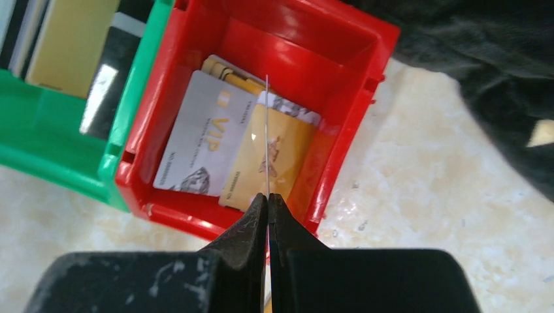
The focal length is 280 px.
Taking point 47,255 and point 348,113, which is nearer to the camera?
point 348,113

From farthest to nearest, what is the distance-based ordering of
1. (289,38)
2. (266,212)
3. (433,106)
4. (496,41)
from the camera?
(433,106), (289,38), (496,41), (266,212)

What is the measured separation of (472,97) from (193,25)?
0.707 ft

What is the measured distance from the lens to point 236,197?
0.23 metres

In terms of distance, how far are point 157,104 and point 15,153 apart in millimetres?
123

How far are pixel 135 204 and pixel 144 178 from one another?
0.071ft

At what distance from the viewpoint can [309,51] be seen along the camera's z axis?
0.23 meters

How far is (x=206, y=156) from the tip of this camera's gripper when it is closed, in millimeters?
79

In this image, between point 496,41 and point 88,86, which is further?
point 88,86

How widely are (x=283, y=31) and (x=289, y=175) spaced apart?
111 mm

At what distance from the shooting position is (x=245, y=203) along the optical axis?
23.2 cm

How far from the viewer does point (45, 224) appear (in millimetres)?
244

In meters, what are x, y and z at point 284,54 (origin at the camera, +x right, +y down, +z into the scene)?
(0.006, -0.084, 0.227)

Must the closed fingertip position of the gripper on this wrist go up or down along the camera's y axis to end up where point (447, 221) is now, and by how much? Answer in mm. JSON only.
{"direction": "down", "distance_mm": 36}

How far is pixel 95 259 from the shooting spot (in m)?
0.03

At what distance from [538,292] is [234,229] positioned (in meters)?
0.32

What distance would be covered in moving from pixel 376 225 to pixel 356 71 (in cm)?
14.1

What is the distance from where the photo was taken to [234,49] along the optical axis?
0.23m

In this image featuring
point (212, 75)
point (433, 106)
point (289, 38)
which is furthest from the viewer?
point (433, 106)

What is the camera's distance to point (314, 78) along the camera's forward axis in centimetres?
23.0

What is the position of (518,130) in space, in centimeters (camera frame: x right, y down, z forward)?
(18.4, -2.2, 21.2)

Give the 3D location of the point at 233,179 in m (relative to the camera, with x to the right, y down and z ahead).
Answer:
(-0.035, 0.017, 0.225)

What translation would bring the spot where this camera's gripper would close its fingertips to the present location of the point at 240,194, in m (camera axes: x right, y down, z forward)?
(-0.026, 0.009, 0.081)

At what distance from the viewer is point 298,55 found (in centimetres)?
22.7

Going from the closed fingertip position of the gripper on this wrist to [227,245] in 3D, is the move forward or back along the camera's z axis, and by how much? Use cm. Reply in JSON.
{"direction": "back", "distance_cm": 7.0}

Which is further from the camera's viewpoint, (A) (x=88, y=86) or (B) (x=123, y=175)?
(A) (x=88, y=86)

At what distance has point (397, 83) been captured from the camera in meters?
0.23
